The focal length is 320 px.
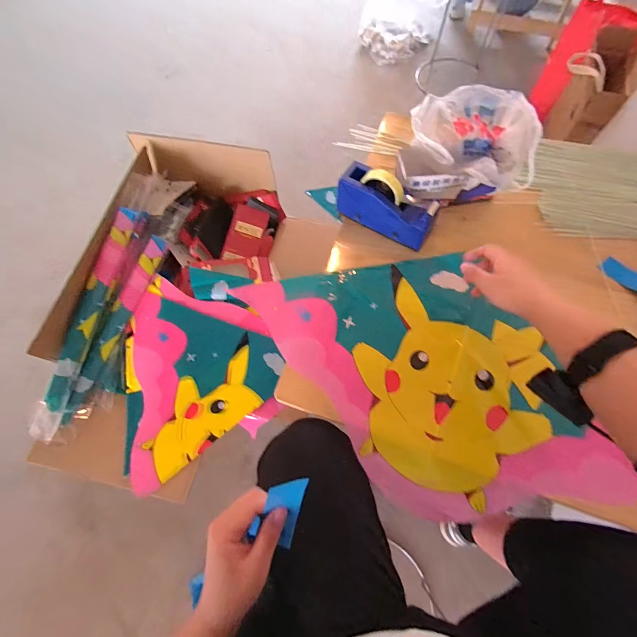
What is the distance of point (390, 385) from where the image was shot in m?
0.57

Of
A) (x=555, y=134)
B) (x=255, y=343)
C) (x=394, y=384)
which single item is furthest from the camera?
(x=555, y=134)

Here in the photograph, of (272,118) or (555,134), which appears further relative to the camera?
(272,118)

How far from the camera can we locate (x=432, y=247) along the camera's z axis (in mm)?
740

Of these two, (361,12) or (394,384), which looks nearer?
(394,384)

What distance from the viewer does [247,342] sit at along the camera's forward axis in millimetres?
851

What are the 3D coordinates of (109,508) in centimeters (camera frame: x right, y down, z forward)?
(-64.5, 58.6, 97.4)

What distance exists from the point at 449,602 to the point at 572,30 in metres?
2.21

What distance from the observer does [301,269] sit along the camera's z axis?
37.85 inches

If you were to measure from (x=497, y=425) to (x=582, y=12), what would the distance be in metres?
1.86

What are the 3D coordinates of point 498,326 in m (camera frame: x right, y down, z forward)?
(0.342, 0.015, 0.599)

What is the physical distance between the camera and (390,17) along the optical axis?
1.84 metres

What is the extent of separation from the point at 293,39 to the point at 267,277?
1.83m

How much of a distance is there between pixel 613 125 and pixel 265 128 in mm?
1404

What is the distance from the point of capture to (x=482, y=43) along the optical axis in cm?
167.3

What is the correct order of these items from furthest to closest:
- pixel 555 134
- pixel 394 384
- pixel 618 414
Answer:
pixel 555 134
pixel 394 384
pixel 618 414

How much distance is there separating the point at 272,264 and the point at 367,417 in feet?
1.86

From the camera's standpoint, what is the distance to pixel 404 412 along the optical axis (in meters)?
0.55

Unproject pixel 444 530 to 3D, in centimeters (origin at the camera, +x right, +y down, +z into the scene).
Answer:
(35.5, 59.7, 88.8)

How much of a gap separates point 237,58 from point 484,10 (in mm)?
1460

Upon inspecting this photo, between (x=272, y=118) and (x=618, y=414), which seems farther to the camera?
(x=272, y=118)

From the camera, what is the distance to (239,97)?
67.06 inches

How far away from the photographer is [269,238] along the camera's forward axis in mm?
983
